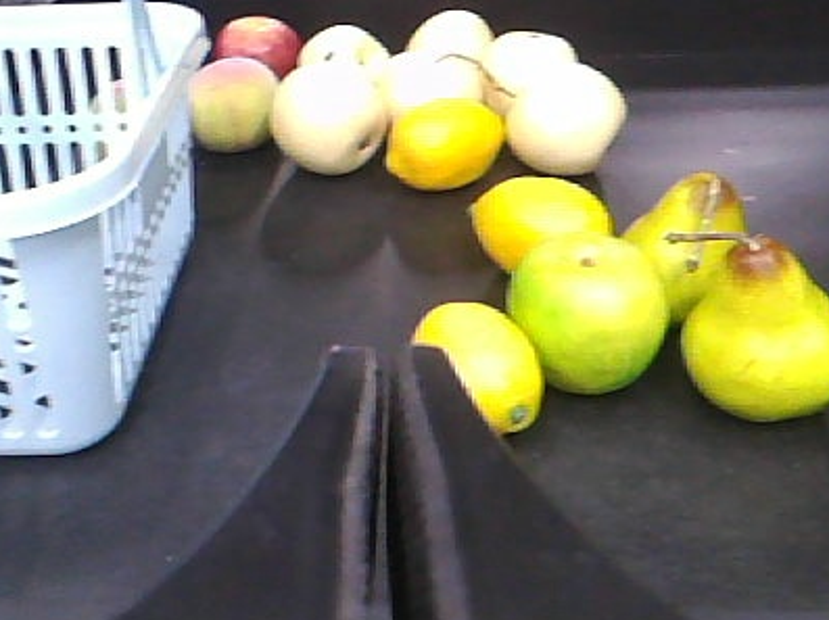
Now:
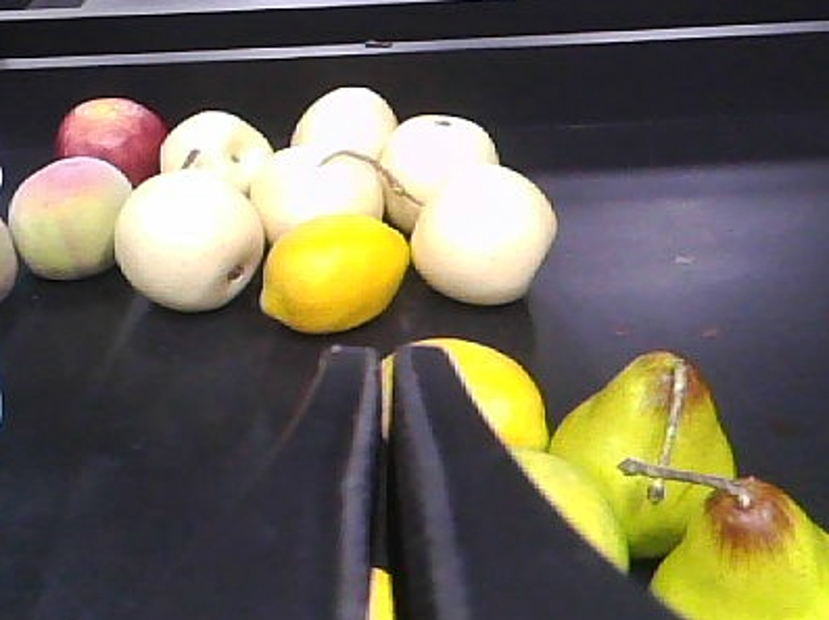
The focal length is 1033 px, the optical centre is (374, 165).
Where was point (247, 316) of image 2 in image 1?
[372, 180]
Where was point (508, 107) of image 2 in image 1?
[589, 37]
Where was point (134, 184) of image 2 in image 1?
[282, 77]
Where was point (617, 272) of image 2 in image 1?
[674, 157]
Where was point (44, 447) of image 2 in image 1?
[225, 254]
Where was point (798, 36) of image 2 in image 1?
out of view
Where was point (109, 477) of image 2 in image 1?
[276, 272]
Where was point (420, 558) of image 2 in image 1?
on the gripper
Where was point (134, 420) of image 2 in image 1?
[291, 240]
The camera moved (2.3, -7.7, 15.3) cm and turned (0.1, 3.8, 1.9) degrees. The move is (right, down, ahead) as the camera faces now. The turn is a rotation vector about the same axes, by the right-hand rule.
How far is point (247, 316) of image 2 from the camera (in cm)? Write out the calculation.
In image 1: (372, 180)
Lens distortion: small
With the camera's turn undone = (372, 180) rotated by (-0.1, -3.8, -1.9) degrees = (304, 183)
Shift in y = 183 − 316 = -133 px
Pixels from centre = 183 − 165 = 18 px
Depth = (focal length × move down − pixels from centre × move ahead) / shift = (1033 × (-7.7) − 18 × 15.3) / (-133) = (-7954.1 − 275.4) / (-133) = -8229.5 / (-133) = 61.9 cm
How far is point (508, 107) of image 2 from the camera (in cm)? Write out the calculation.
In image 1: (589, 37)
Lens distortion: small
With the camera's turn undone = (589, 37) rotated by (-0.1, -3.8, -1.9) degrees = (514, 34)
Shift in y = 34 − 107 = -73 px
Pixels from centre = 34 − 165 = -131 px
Depth = (focal length × move down − pixels from centre × move ahead) / shift = (1033 × (-7.7) − (-131) × 15.3) / (-73) = (-7954.1 − (-2004.3)) / (-73) = -5949.8 / (-73) = 81.5 cm
